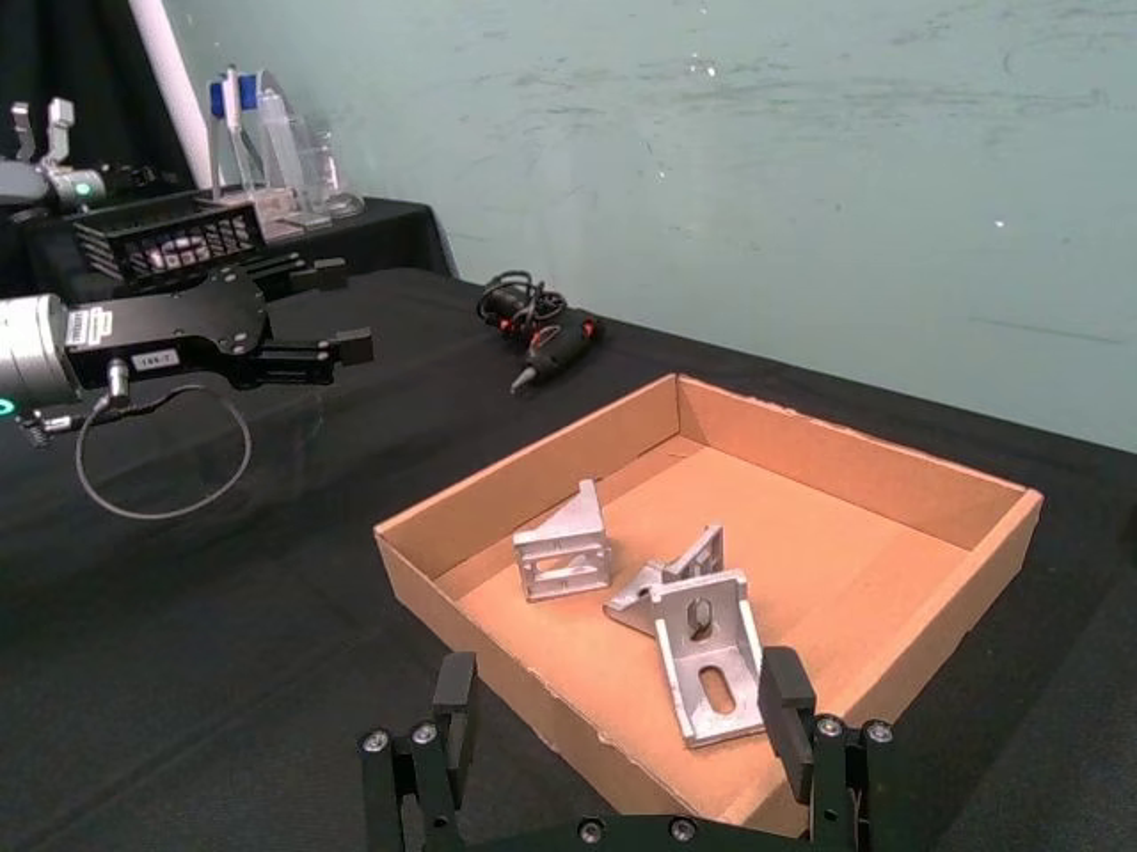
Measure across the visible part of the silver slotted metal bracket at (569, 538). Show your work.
True span: about 3.9 cm
Edges: (516, 551), (605, 531)
Span in pixels = sqrt((605 - 516)^2 + (551 - 531)^2) = 91 px
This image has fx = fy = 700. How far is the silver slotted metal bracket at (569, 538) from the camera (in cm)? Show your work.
Distance from the camera = focal length * true span / span in pixels = 700 * 3.9 / 91 = 30.0 cm
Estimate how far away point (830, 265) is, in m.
0.755
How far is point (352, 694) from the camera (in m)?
0.283
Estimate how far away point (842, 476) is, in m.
0.351
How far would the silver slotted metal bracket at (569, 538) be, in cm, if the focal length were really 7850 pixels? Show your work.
Distance from the camera = focal length * true span / span in pixels = 7850 * 3.9 / 91 = 336.4 cm
